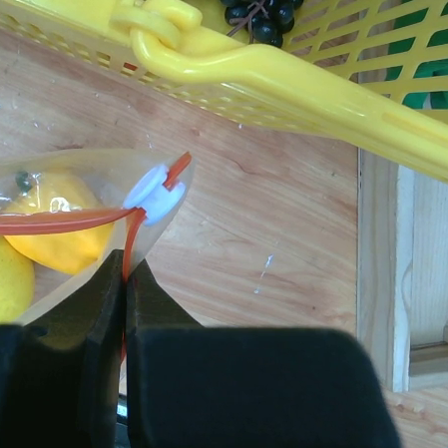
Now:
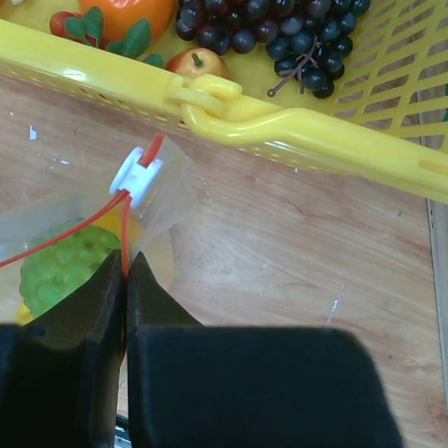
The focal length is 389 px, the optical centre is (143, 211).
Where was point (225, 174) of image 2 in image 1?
[169, 126]
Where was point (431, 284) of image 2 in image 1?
[354, 241]
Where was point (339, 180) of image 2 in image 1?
[281, 138]
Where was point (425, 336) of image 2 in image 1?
[345, 288]
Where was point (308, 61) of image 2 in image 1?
[259, 10]
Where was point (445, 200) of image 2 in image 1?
[396, 157]
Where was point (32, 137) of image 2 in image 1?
out of view
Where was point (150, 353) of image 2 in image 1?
on the gripper
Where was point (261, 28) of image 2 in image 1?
out of view
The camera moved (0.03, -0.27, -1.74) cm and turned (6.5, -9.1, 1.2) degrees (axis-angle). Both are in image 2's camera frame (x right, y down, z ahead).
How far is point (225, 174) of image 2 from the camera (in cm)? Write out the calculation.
In image 1: (169, 126)
Lens distortion: small
Corrected for the turn = (169, 126) rotated by (-6.5, 9.1, -1.2) degrees = (230, 169)
Shift in x = 230 - 225 = 5 px, too small to triangulate
Depth by eye: about 36.6 cm
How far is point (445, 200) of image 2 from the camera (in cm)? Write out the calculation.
In image 1: (396, 157)
Lens distortion: too large to triangulate
Depth by eye: about 13.8 cm
